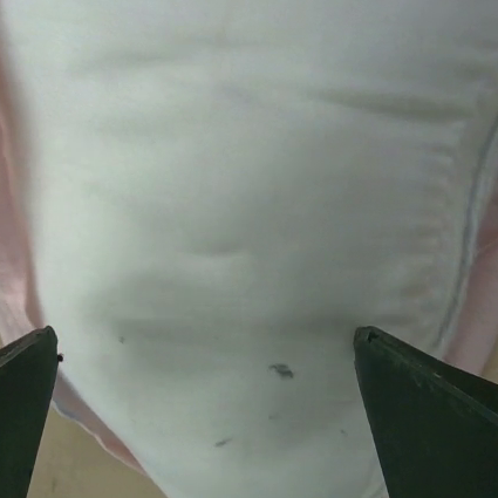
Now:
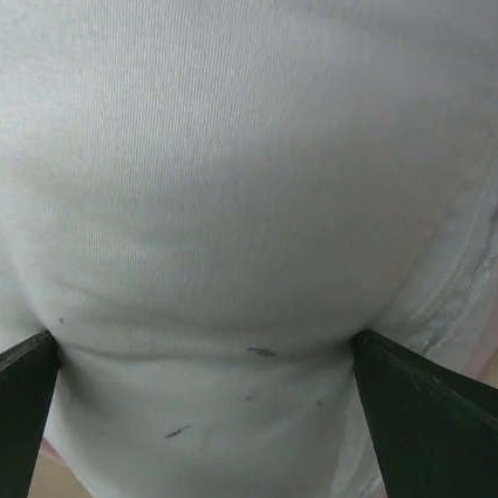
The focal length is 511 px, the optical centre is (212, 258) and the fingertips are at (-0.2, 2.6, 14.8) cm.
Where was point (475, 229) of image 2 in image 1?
[451, 241]
